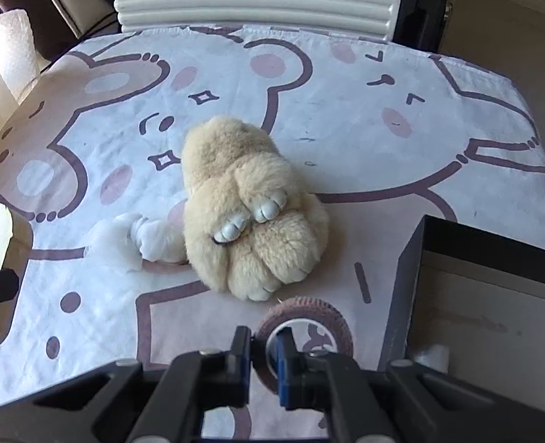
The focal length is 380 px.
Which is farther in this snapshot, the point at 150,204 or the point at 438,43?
the point at 438,43

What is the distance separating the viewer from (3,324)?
186 millimetres

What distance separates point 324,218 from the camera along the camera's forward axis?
0.29 meters

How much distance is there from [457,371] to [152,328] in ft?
0.80

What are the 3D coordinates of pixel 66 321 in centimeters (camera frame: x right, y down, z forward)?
(-17.8, 8.5, 29.1)

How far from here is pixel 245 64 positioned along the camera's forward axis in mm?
461

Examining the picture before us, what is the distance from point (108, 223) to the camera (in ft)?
0.98

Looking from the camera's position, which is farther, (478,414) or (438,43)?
(438,43)

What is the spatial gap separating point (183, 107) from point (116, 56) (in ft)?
0.58

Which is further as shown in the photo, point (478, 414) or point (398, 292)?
point (398, 292)

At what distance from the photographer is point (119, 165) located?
14.93 inches

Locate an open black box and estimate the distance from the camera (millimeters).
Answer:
(511, 322), 278 millimeters

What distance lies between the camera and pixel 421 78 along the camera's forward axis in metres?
0.45

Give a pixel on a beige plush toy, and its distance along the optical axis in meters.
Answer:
(252, 213), 0.274 meters

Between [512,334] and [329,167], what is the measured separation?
9.08 inches

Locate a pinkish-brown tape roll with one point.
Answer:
[304,322]

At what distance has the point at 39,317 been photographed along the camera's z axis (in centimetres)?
29.4

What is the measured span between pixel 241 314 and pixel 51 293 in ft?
0.59

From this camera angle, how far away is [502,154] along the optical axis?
0.38 meters

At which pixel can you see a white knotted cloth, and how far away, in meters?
[139, 239], 0.296 meters

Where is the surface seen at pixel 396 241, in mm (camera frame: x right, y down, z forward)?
(108, 17, 323)
